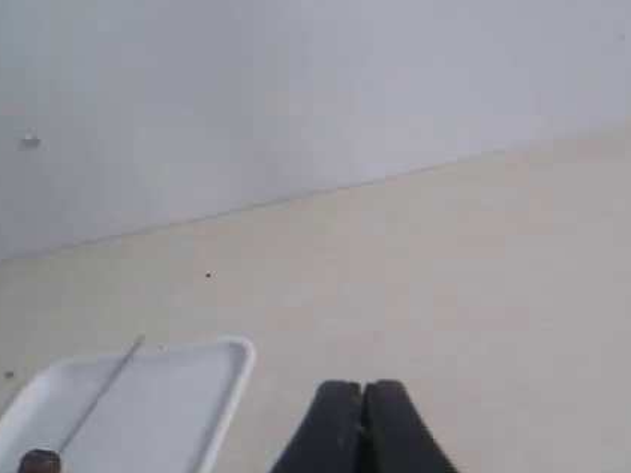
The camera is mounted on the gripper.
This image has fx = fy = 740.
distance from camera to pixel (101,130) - 711 mm
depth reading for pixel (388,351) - 492 mm
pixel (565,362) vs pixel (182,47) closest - pixel (565,362)
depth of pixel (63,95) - 694 mm
